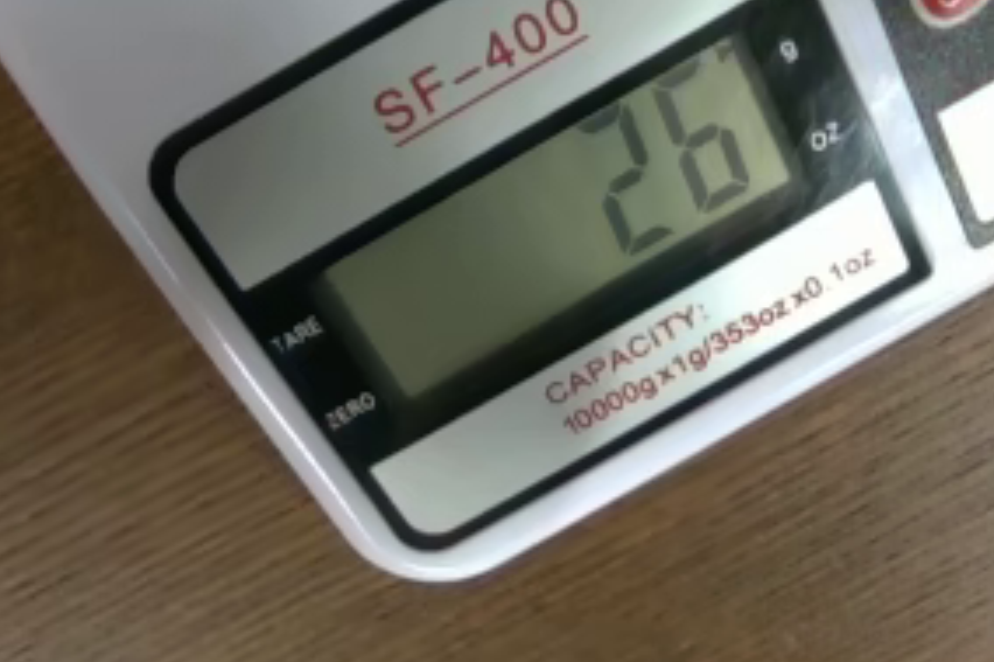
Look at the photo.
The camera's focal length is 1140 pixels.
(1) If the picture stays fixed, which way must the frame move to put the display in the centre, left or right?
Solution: right
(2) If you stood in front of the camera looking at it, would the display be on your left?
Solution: yes
